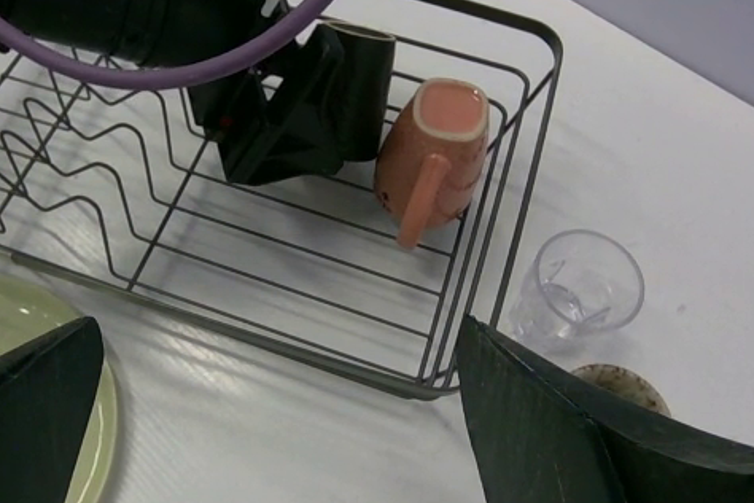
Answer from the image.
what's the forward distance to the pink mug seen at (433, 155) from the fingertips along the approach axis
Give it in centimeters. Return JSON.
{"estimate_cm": 19.2}
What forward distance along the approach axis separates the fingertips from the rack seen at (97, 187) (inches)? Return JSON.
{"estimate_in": 9.7}
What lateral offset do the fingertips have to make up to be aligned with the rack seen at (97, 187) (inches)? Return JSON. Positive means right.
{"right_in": -5.6}
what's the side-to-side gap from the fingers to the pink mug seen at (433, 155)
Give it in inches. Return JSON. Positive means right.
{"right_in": 3.2}
